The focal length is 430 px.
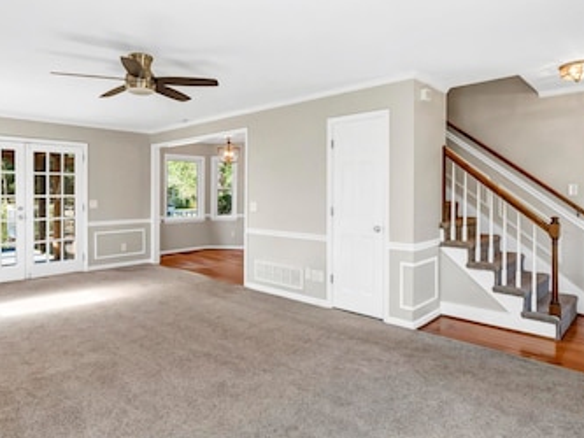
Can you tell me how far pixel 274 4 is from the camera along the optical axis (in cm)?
267

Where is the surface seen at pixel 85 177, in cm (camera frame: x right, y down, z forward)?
(-338, -68, 688)

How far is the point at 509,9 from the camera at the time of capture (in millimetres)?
2764

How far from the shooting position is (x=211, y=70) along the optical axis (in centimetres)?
404

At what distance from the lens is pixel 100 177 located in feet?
23.4

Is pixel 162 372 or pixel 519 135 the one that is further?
pixel 519 135

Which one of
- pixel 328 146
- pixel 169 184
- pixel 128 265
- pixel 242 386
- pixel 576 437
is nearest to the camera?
pixel 576 437

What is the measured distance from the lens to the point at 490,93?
5.31m

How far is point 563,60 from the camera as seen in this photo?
3.77 meters

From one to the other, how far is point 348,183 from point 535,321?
86.2 inches

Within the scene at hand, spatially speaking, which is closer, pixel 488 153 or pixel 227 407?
pixel 227 407

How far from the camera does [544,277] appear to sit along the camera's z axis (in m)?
4.67

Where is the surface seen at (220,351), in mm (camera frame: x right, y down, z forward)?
(-602, 1084, 3570)

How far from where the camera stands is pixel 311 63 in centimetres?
387

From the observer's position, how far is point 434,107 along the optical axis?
4544 mm

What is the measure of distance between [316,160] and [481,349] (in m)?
2.55

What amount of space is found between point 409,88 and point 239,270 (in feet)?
13.9

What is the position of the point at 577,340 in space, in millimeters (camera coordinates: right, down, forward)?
(2478, 1055, 3922)

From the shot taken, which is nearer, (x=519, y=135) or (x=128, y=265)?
(x=519, y=135)

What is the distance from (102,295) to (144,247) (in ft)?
8.02

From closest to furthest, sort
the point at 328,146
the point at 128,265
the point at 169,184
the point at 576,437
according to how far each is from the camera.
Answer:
the point at 576,437, the point at 328,146, the point at 128,265, the point at 169,184

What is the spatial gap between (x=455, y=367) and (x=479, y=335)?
0.89 metres

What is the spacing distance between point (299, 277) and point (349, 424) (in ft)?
9.34
